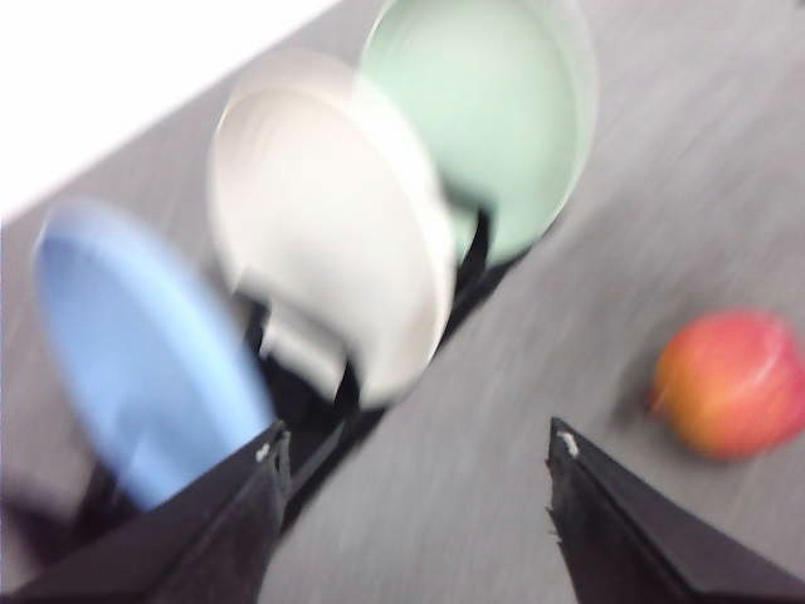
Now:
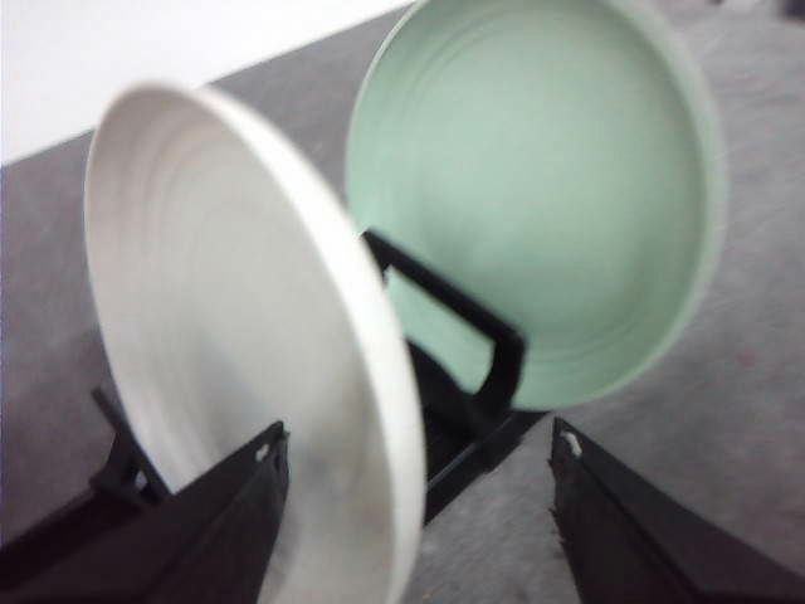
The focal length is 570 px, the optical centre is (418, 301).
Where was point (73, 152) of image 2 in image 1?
[121, 168]
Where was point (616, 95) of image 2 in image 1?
[516, 50]
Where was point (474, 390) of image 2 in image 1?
[465, 258]
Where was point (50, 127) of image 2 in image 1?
[98, 152]
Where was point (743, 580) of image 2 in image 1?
on the gripper
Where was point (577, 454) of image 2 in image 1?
on the gripper
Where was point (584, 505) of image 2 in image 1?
on the gripper
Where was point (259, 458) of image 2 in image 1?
on the gripper
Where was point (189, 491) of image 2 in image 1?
on the gripper
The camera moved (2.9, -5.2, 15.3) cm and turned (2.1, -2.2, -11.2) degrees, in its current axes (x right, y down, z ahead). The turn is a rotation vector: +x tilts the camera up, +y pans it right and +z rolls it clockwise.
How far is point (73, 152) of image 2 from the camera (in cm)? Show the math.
Match in image 1: (121, 168)
Lens distortion: small
With the camera's turn undone = (121, 168) rotated by (-2.1, 2.2, 11.2) degrees = (179, 141)
Shift in x = 179 - 73 = 106 px
Pixels from centre = 179 - 418 = -239 px
Depth = (focal length · move right - pixels from centre · move ahead) / shift = (570 · 2.9 - (-239) · 15.3) / 106 = (1653 - (-3656.7)) / 106 = 5309.7 / 106 = 50.1 cm
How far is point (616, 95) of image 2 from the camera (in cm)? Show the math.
Match in image 1: (516, 50)
Lens distortion: small
With the camera's turn undone = (516, 50) rotated by (-2.1, 2.2, 11.2) degrees = (582, 98)
Shift in x = 582 - 616 = -34 px
Pixels from centre = 582 - 418 = 164 px
Depth = (focal length · move right - pixels from centre · move ahead) / shift = (570 · 2.9 - 164 · 15.3) / (-34) = (1653 - 2509.2) / (-34) = -856.2 / (-34) = 25.2 cm
